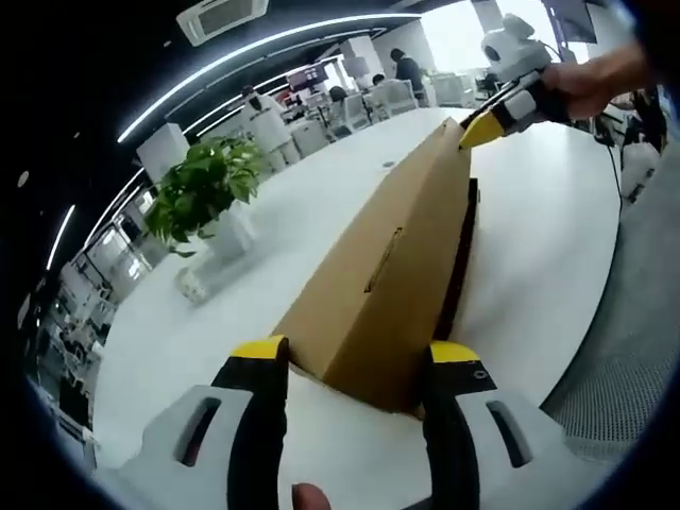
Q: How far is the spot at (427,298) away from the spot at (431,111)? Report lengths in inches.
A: 50.1 in.
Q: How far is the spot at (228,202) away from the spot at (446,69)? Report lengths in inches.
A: 231.1 in.
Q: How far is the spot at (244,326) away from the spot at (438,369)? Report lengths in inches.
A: 14.1 in.
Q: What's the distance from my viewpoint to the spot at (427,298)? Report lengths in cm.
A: 10.2 cm.
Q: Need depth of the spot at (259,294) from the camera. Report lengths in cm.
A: 39.8 cm.
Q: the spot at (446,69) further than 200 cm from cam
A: Yep.
